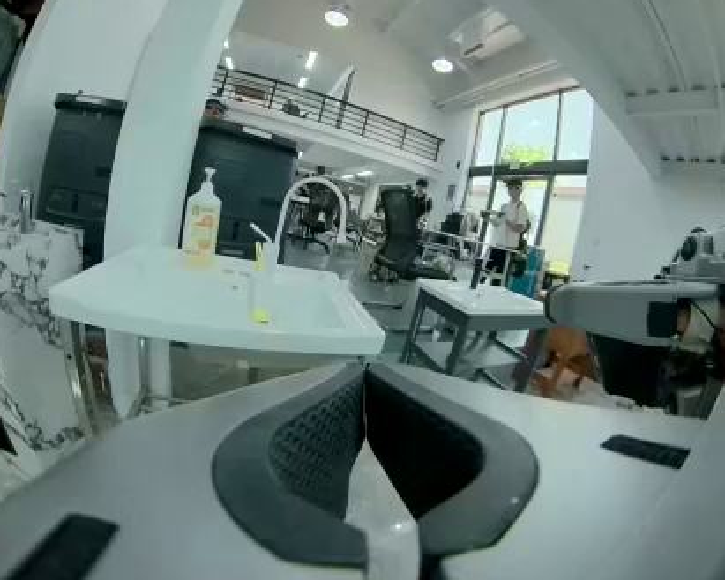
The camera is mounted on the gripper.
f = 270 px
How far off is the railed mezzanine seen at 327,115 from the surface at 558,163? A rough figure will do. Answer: Approx. 5.2m.
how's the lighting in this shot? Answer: bright, with daylight and ceiling lights
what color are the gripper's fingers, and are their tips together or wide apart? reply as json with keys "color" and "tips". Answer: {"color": "black", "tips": "together"}
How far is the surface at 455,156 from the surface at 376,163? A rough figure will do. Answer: Approx. 2.3m.
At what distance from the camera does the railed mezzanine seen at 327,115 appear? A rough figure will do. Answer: Approx. 5.3m.
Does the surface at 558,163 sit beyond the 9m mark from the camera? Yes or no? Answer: No.
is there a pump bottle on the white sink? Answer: yes, there's a pump bottle standing on it.
